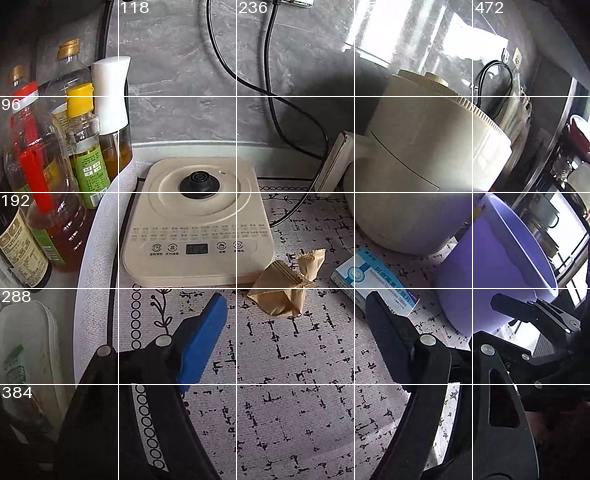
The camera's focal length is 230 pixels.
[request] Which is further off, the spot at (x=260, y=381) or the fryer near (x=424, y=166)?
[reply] The fryer near (x=424, y=166)
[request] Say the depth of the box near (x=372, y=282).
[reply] 25.5 centimeters
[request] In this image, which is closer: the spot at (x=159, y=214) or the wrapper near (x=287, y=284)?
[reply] The wrapper near (x=287, y=284)
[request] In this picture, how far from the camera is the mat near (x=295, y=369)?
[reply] 19.0 centimeters
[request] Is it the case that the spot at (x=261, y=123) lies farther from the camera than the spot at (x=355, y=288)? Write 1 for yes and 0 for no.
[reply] 1
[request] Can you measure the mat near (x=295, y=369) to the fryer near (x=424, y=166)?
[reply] 26.8 centimeters
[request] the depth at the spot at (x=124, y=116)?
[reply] 20.6 centimeters
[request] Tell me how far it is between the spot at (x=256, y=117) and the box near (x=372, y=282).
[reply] 30.2 centimeters
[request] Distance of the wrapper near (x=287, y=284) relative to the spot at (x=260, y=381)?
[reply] 9.6 centimeters
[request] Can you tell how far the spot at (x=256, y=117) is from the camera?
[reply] 33.1 centimeters
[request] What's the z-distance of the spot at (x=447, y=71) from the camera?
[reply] 31.1 centimeters
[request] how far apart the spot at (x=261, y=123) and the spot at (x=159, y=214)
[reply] 21.8 centimeters
